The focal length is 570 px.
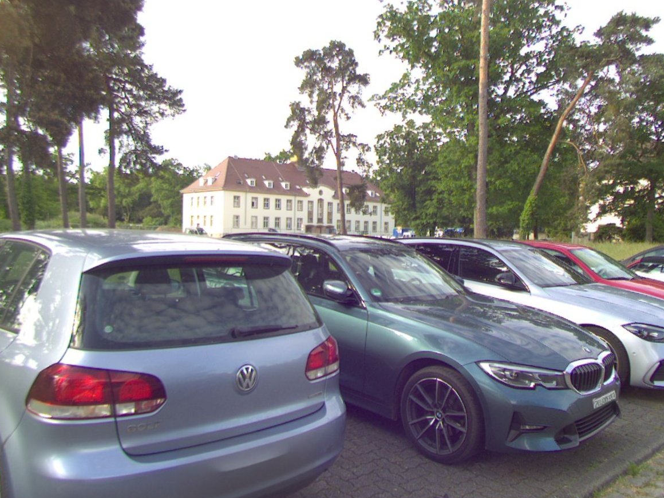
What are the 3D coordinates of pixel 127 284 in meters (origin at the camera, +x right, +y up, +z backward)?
(-0.95, -0.16, -2.63)

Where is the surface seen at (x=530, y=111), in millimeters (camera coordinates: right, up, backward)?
(18292, 12140, -52158)

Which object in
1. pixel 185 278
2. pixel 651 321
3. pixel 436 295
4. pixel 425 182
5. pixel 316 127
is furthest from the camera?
pixel 425 182

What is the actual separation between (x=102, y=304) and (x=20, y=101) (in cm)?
394

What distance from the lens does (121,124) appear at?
49040 millimetres

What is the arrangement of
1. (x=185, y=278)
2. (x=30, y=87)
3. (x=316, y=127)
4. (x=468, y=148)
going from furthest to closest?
(x=316, y=127) > (x=468, y=148) > (x=30, y=87) > (x=185, y=278)

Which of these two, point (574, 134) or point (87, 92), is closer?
point (87, 92)

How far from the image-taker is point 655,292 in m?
6.52

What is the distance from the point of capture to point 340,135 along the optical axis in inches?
2454

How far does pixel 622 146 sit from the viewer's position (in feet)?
155

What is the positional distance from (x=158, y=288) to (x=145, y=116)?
5021 cm

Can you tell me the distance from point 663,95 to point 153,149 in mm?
50240

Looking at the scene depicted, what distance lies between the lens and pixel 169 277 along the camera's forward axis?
2.52 m

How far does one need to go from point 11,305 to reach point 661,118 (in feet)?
202

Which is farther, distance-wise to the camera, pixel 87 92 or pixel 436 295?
pixel 87 92

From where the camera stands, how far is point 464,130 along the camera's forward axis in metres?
53.4

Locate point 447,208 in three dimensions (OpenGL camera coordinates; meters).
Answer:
(15.47, 5.33, -76.22)

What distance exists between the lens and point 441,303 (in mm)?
4463

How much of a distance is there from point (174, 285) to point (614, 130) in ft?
161

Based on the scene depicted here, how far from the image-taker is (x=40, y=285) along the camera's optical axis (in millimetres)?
2574

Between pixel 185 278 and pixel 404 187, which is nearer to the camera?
pixel 185 278

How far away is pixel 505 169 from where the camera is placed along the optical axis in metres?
49.5

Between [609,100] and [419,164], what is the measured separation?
33990mm
